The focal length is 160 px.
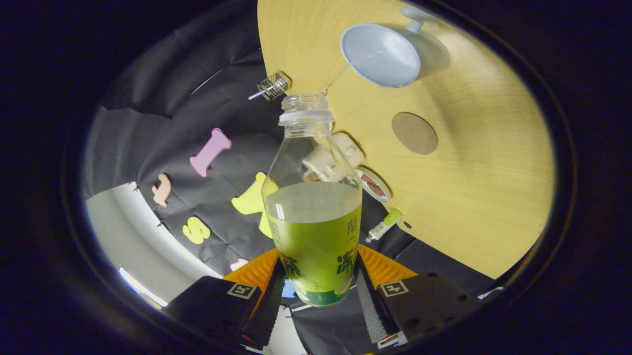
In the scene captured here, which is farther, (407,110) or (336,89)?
(336,89)

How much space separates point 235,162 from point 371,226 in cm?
80.7

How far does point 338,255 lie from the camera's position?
0.087 m

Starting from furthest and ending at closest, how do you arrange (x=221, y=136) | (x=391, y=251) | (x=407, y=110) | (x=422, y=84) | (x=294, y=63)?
(x=391, y=251)
(x=221, y=136)
(x=294, y=63)
(x=407, y=110)
(x=422, y=84)

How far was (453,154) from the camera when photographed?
20.5 centimetres

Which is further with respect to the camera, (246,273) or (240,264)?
(240,264)

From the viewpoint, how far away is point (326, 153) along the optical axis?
3.33 inches

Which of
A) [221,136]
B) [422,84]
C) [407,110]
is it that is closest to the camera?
[422,84]

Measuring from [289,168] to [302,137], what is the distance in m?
0.022

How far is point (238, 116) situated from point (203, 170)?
0.367 metres

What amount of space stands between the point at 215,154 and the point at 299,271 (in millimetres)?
803

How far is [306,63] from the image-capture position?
1.094 feet

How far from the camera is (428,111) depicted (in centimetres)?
18.6

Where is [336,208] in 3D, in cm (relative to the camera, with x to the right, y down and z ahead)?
(0.8, 1.6, 7.9)

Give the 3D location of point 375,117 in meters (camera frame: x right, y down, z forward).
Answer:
(0.141, -0.185, 0.357)

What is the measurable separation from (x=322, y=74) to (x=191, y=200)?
0.940 m

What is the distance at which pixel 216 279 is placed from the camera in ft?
0.203

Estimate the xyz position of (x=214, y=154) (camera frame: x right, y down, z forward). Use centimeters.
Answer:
(-53.8, -15.2, 66.0)

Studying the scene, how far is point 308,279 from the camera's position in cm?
9.1

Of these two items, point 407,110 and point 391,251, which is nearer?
point 407,110

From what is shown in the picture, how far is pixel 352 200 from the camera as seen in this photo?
84 millimetres

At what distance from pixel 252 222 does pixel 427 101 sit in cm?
86.3

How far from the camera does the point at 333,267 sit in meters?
0.089
